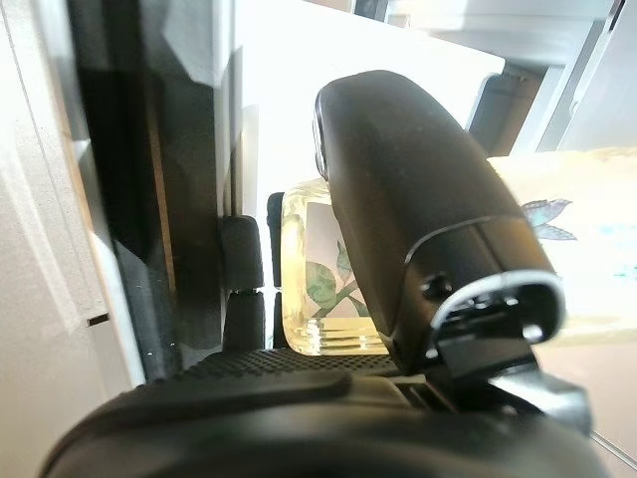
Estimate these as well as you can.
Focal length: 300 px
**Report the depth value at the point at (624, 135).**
25.6 centimetres.

